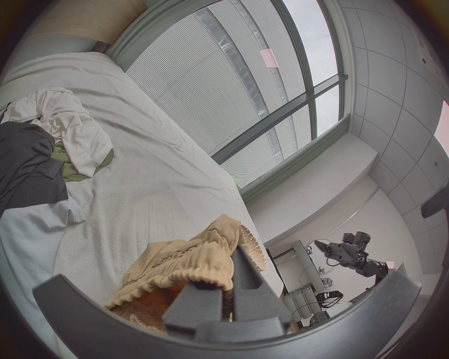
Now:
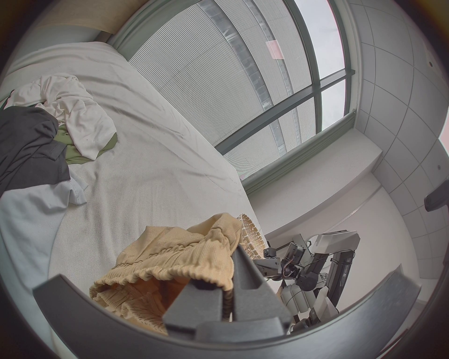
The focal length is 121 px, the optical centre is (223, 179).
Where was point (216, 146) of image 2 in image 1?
[213, 156]
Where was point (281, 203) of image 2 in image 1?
[280, 210]
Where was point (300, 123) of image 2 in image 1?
[295, 129]
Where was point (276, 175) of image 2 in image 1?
[274, 183]
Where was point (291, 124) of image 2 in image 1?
[286, 131]
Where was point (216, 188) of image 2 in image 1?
[213, 199]
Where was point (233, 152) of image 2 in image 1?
[230, 161]
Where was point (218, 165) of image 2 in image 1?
[215, 176]
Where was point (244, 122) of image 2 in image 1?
[240, 131]
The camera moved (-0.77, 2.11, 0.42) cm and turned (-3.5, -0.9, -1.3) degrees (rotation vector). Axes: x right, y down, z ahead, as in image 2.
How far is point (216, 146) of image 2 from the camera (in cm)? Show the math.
Match in image 1: (213, 156)
Lens distortion: small
Corrected for the turn = (213, 156) rotated by (3.5, 0.9, 1.3) degrees = (215, 148)
Shift in y = 148 - 146 = 2 px, too small to triangulate
Estimated depth ≈ 153.8 cm
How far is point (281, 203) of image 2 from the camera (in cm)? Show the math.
Match in image 1: (280, 210)
Lens distortion: small
Corrected for the turn = (280, 210) rotated by (3.5, 0.9, 1.3) degrees = (281, 204)
Shift in y = 204 - 203 = 1 px, too small to triangulate
Estimated depth ≈ 189.2 cm
